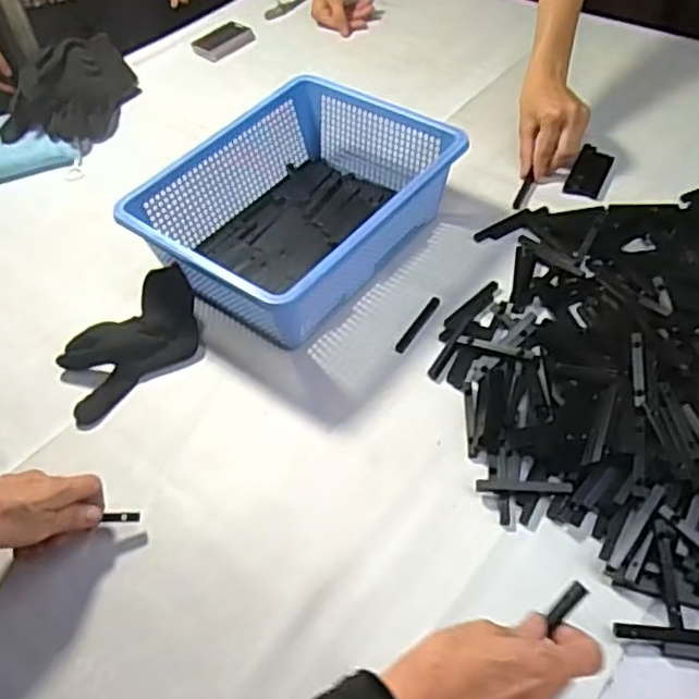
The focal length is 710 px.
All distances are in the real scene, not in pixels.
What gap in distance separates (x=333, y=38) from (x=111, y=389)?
0.756 m

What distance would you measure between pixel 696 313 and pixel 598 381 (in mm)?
153

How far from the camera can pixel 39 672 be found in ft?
1.742

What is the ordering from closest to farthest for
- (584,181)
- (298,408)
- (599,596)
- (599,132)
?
(599,596)
(298,408)
(584,181)
(599,132)

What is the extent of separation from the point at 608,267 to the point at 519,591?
36.4 cm

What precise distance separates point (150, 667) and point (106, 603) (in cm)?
6.9

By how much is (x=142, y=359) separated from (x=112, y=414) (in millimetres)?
62

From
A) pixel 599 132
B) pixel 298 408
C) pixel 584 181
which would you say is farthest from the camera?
pixel 599 132

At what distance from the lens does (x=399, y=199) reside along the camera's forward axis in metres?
0.702

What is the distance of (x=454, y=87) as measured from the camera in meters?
1.047

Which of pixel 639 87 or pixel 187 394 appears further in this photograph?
pixel 639 87

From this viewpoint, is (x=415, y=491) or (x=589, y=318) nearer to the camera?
(x=415, y=491)

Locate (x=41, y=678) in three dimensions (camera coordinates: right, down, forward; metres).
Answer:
(-0.228, 0.244, 0.528)

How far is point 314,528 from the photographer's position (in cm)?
58.6

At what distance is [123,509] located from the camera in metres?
0.606

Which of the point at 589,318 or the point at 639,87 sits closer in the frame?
the point at 589,318

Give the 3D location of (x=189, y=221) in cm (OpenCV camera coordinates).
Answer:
(-18.4, -14.7, 81.9)

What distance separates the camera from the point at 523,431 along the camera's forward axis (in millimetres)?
622

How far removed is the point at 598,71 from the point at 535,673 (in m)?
0.925

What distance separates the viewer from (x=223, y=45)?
1.190m

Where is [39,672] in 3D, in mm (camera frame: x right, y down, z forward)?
(-231, 241, 531)

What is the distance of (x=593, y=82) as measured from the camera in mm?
1034

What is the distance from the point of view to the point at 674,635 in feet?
1.674
